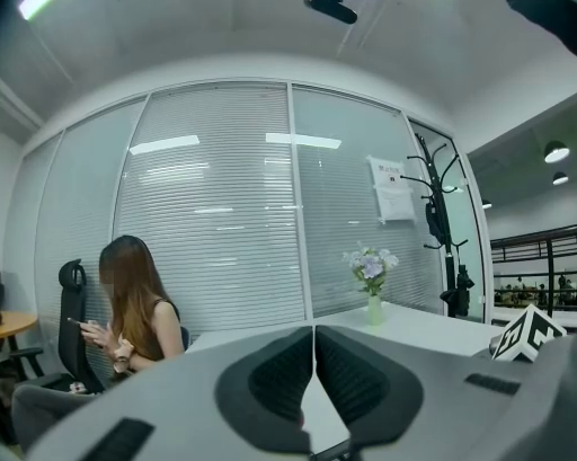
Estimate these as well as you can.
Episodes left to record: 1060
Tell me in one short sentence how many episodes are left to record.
There are 1060 episodes left to record.

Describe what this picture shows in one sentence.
A wide-angle view over a white table shows a gripper in the foreground, a long-haired person sitting at the left with a phone, a vase of flowers, and a glass partition with blinds behind them.

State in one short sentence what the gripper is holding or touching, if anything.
The gripper does not appear to be holding anything.

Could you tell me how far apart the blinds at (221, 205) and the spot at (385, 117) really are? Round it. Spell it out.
one hundred forty-two centimetres

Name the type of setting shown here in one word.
Office

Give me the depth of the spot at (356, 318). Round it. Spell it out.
sixty-seven centimetres

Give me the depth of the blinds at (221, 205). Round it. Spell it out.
eighty-four centimetres

